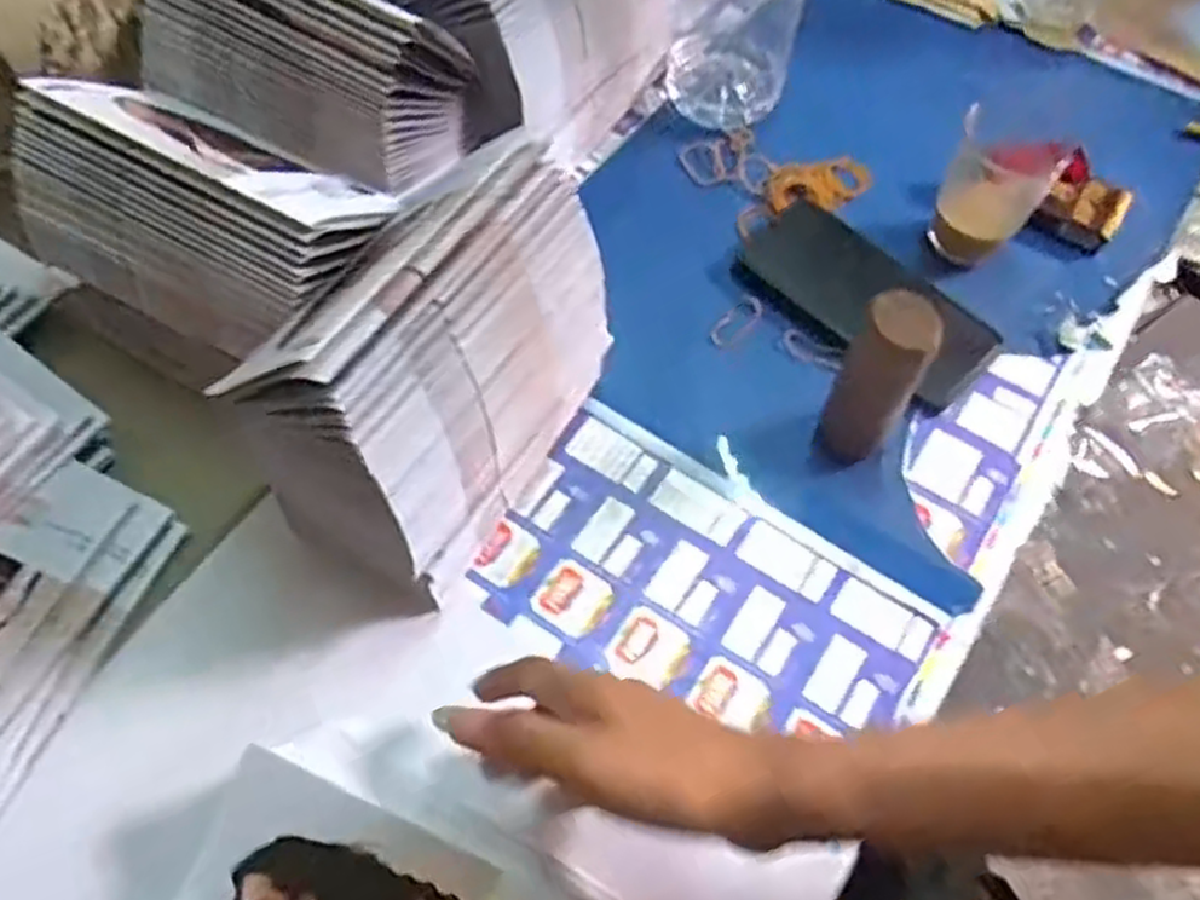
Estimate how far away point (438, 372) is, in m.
0.417
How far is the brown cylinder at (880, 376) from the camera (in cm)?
52.7
